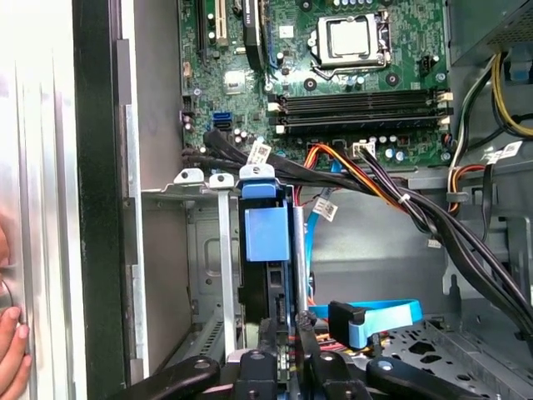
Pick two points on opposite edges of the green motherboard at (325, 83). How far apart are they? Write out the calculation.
True span ~ 24.4 cm
Opposite edges: (181, 83), (447, 83)
Span in pixels = 447 - 181 = 266 px
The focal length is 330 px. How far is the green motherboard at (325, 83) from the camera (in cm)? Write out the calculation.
Depth = focal length * true span / span in pixels = 330 * 24.4 / 266 = 30.3 cm
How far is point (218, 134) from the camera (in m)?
0.256
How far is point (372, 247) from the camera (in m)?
0.316
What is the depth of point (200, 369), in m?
0.102
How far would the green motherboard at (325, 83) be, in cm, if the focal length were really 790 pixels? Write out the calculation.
Depth = focal length * true span / span in pixels = 790 * 24.4 / 266 = 72.5 cm
